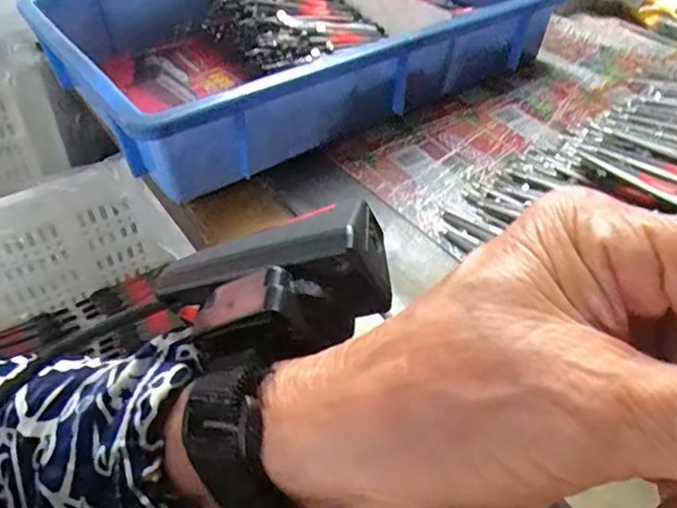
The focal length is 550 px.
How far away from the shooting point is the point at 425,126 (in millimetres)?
470

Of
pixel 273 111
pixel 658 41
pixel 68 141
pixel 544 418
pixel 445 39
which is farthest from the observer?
pixel 68 141

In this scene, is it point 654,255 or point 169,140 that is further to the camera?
point 169,140

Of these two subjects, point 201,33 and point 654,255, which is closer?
point 654,255

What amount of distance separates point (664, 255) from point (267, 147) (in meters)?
0.33

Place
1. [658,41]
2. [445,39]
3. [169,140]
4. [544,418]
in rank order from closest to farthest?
[544,418] → [169,140] → [445,39] → [658,41]

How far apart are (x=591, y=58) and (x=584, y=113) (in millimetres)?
114

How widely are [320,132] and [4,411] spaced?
292 millimetres

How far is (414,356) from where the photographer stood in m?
0.12

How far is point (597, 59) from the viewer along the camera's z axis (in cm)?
55.6

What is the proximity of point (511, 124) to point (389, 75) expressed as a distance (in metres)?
0.12

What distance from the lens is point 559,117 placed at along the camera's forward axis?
1.584 feet

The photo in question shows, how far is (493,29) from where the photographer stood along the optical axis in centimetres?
47.6

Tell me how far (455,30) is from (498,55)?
0.08 m

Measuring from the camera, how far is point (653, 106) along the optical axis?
0.45m

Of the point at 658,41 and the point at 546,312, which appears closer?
the point at 546,312

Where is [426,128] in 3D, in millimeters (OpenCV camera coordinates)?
(75, -108, 469)

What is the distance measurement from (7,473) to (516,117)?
441 millimetres

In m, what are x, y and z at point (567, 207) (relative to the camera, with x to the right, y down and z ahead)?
(0.052, -0.011, 0.126)

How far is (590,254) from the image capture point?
0.390 feet

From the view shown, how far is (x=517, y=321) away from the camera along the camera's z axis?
0.11 m

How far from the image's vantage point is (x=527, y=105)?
0.50 meters

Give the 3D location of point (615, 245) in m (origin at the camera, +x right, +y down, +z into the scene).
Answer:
(0.058, -0.002, 0.116)
